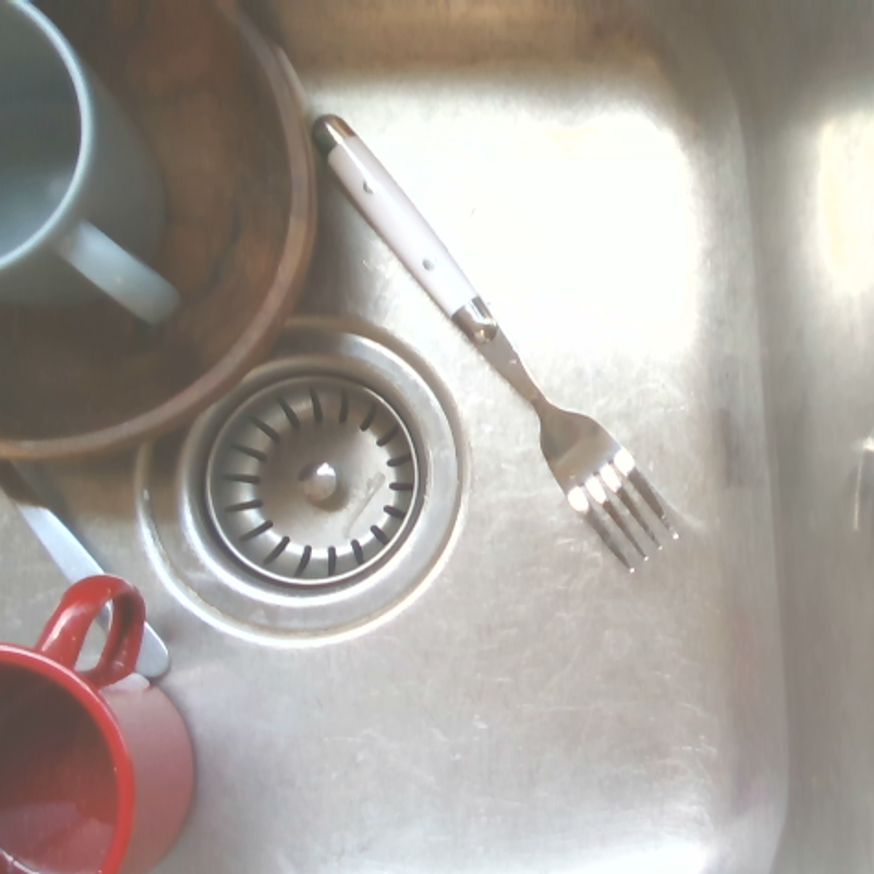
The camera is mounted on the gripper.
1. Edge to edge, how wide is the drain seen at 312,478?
3.0 inches.
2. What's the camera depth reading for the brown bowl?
15.8 inches.
